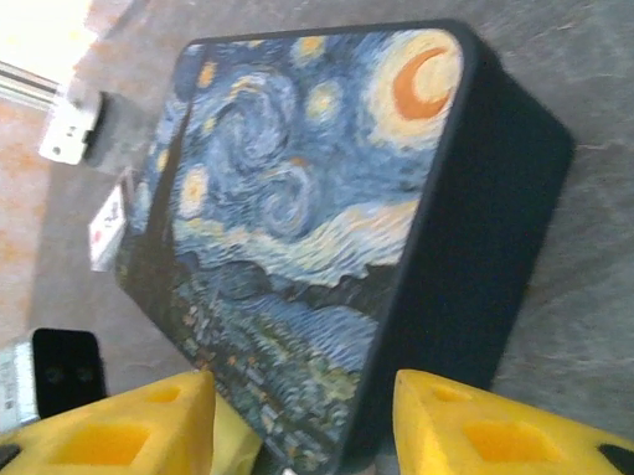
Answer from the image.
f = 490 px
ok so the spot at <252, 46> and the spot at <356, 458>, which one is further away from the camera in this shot spot at <252, 46>
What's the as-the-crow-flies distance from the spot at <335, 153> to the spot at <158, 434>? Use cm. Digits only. 9.8
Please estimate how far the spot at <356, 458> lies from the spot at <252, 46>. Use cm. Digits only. 15.2
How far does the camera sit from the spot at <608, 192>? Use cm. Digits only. 15.9
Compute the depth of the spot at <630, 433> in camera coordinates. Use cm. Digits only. 14.5
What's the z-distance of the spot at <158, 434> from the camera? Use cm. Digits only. 6.8
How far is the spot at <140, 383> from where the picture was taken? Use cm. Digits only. 36.1
